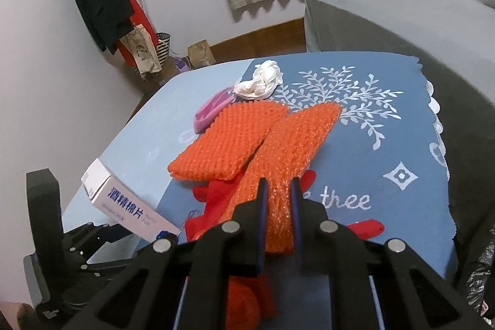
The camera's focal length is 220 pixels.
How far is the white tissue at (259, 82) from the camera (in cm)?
33.8
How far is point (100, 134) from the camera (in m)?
1.024
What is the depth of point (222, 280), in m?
0.053
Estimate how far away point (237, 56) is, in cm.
208.4
